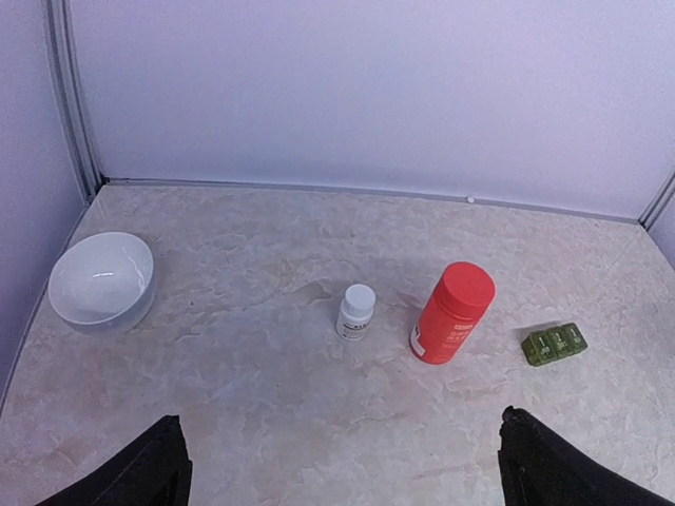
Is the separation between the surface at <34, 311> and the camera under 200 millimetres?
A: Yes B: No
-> B: No
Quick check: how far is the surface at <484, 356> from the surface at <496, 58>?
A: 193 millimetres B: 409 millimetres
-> B: 409 millimetres
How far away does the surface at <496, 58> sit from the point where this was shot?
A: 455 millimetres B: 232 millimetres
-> A: 455 millimetres
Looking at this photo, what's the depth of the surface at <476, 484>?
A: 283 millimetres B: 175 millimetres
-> A: 283 millimetres
